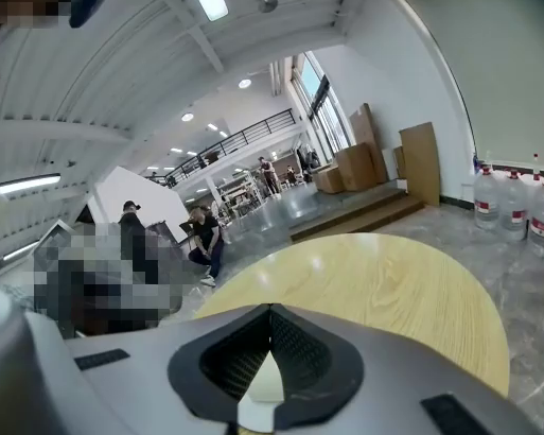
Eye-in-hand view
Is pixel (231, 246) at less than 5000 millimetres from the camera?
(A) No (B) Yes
B
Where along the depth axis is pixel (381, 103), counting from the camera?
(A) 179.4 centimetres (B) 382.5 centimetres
A
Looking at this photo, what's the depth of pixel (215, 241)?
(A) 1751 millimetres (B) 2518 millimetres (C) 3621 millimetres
B
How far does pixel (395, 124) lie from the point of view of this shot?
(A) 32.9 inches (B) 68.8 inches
B
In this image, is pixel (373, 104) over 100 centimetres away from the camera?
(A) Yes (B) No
A
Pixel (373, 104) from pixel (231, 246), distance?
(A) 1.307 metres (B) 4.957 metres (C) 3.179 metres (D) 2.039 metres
C
